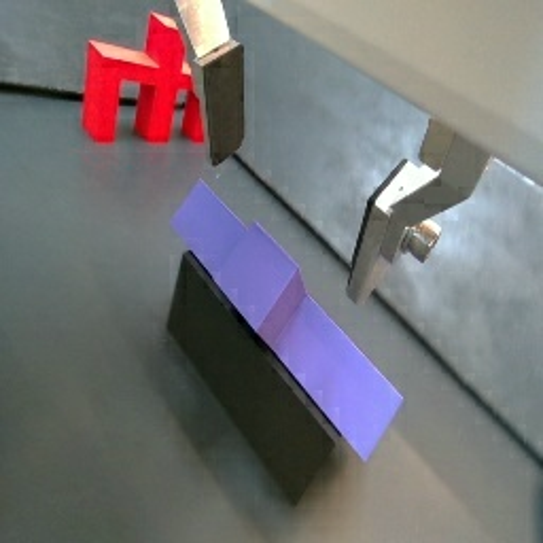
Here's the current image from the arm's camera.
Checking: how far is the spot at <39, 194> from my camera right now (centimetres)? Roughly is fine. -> 26 cm or so.
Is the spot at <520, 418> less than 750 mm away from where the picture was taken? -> Yes
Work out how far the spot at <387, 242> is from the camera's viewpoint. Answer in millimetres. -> Maybe 106 mm.
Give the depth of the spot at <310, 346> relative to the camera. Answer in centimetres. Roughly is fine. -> About 18 cm.
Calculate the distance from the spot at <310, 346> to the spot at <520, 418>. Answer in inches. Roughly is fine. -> roughly 11 in
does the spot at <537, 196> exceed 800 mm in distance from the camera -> No
